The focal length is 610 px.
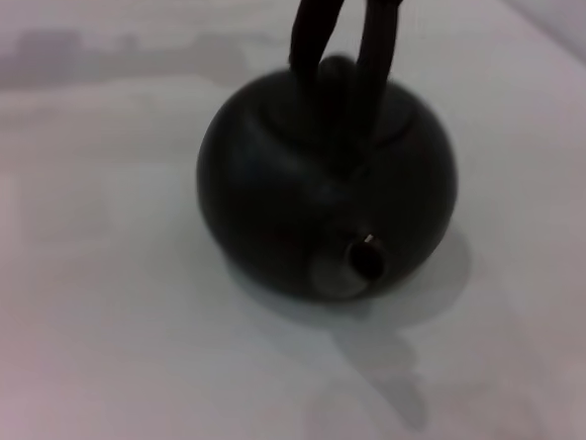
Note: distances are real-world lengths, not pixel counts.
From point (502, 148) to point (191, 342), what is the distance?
24.8 cm

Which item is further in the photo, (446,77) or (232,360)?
(446,77)

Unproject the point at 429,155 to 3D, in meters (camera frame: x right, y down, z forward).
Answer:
(0.060, -0.028, 0.265)

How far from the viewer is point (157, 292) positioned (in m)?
0.30

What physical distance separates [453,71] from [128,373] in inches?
13.58

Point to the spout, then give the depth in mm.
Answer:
(363, 261), 204 mm

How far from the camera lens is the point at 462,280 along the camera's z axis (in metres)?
0.32

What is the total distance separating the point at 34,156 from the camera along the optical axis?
375 mm

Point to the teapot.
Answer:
(322, 191)

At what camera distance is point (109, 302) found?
294 mm

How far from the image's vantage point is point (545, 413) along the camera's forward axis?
0.854ft

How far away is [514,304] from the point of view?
0.998 feet

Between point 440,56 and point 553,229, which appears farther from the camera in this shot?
point 440,56

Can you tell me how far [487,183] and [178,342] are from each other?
21.3 centimetres

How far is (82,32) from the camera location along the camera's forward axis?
1.633 ft

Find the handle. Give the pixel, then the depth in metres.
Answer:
(379, 44), 0.220 metres

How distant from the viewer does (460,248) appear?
1.090 feet

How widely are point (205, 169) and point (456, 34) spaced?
34.0 centimetres

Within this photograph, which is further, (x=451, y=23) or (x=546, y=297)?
(x=451, y=23)

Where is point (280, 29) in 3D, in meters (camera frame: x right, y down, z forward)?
(-0.011, -0.161, 0.520)
